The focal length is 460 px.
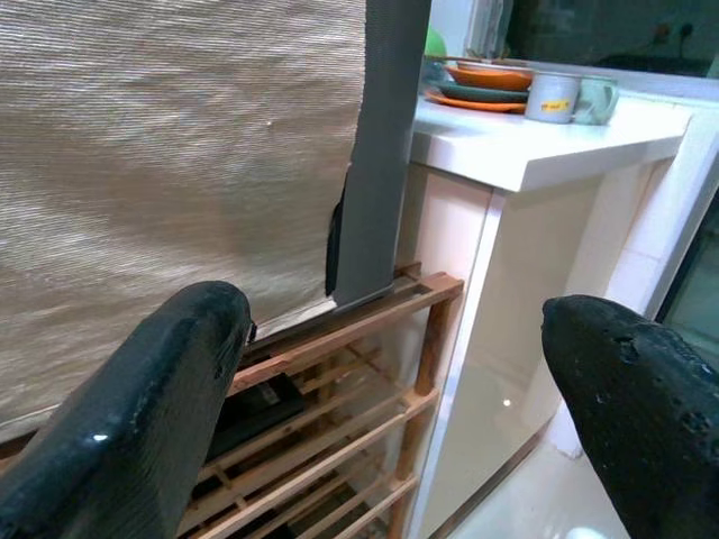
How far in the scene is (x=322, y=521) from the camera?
63.7 cm

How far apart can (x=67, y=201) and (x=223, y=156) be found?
3.44 inches

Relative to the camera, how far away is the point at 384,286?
48.7 cm

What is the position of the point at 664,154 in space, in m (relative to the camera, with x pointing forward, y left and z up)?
(0.810, -0.543, 0.191)

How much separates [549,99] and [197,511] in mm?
836

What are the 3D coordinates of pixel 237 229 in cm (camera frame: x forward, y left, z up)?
(31.4, 8.4, 2.2)

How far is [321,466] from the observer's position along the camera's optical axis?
508 millimetres

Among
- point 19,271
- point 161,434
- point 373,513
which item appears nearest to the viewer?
point 161,434

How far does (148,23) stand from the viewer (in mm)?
226

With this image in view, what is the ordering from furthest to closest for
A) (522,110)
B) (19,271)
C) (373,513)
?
(522,110) → (373,513) → (19,271)

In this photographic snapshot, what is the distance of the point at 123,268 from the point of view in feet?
0.883

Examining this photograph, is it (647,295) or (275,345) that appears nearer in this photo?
(275,345)

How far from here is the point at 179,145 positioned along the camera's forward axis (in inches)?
10.23

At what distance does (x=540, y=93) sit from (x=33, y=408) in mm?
869

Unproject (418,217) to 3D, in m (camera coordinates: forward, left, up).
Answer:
(0.586, -0.075, 0.057)

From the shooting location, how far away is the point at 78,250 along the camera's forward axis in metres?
0.250

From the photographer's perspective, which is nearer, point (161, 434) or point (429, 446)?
point (161, 434)

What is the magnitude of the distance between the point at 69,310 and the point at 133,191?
0.254 ft

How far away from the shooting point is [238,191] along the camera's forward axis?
29.9 cm

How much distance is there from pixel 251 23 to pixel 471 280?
39.3cm

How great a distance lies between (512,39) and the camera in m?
1.094

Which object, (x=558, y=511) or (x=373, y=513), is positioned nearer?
(x=373, y=513)

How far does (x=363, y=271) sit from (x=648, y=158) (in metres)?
0.618
